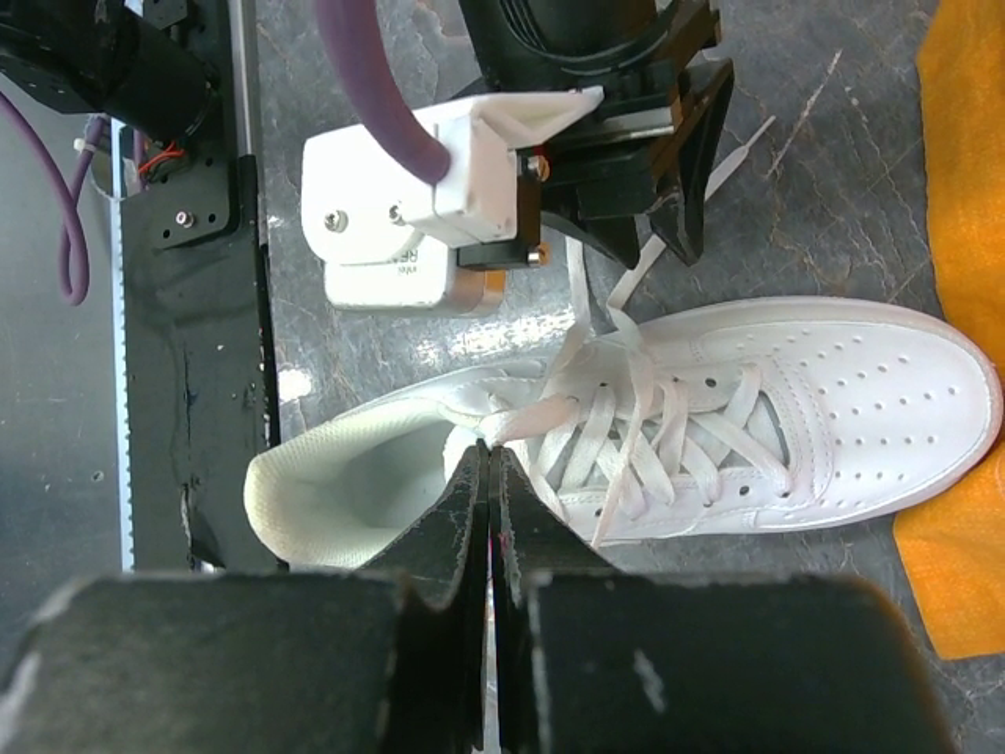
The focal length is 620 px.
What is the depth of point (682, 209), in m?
0.217
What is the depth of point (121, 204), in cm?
43.8
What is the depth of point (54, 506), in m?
0.433
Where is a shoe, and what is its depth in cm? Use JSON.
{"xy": [765, 415], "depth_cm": 21.4}
